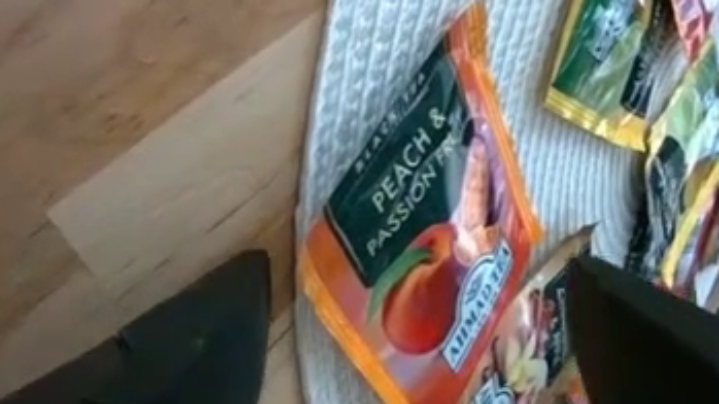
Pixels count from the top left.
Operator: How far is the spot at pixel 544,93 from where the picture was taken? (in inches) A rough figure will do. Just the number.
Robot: 6
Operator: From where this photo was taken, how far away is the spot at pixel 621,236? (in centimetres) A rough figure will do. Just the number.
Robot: 24
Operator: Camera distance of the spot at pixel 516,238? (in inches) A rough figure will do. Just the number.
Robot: 7
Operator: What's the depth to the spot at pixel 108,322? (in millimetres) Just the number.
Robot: 92
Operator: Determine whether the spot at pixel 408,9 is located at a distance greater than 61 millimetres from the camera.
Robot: yes
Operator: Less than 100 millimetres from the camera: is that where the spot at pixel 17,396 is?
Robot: yes
